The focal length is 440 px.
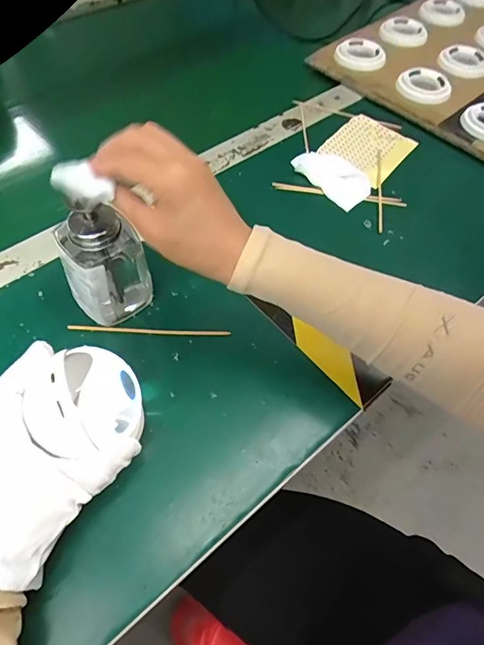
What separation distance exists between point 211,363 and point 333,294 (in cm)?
13.2

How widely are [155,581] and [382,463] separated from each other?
97.7 cm

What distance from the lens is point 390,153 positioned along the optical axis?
57.0 centimetres

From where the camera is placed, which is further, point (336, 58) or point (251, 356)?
point (336, 58)

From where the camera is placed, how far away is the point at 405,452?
1146mm

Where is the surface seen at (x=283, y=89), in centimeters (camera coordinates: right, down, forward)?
(6.9, -38.9, 74.4)

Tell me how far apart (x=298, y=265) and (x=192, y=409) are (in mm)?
145

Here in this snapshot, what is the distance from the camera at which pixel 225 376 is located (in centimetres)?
37.7

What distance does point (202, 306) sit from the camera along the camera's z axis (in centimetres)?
41.5

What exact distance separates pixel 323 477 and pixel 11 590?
0.959m

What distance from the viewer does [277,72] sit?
0.736m

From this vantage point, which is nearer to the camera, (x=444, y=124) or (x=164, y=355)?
(x=164, y=355)

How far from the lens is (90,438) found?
295 millimetres

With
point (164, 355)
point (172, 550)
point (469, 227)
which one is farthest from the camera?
point (469, 227)

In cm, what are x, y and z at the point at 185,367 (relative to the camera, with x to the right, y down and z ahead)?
(-4.9, 3.8, 37.8)

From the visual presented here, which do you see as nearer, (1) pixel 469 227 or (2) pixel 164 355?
(2) pixel 164 355

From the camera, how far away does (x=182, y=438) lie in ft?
1.123

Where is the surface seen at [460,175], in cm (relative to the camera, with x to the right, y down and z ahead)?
(31.4, -21.1, 64.2)

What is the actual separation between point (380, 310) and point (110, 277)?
22.3 centimetres

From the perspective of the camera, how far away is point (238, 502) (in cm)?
32.0

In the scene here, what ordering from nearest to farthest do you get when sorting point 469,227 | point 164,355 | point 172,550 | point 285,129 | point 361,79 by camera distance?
point 172,550 < point 164,355 < point 285,129 < point 361,79 < point 469,227

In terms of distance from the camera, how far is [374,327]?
0.299 metres

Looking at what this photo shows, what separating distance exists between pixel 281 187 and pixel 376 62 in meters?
0.327
